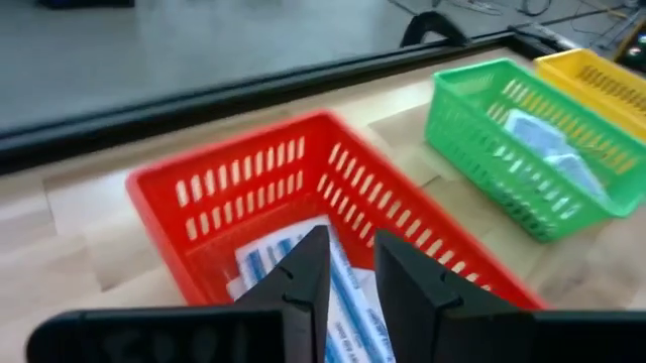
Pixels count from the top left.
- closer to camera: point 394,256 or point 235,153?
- Looks like point 394,256.
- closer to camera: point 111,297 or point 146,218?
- Looks like point 146,218.
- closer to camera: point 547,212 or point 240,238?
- Looks like point 240,238.
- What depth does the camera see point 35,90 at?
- It's roughly 136.4 cm from the lens.
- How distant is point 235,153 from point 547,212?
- Approximately 20.2 cm.
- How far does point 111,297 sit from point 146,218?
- Approximately 6.3 cm.
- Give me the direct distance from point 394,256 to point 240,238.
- approx 12.1 cm
